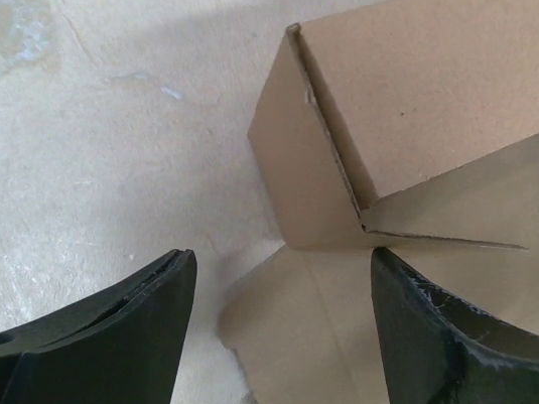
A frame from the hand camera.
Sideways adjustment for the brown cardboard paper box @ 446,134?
Right 1.7 inches.
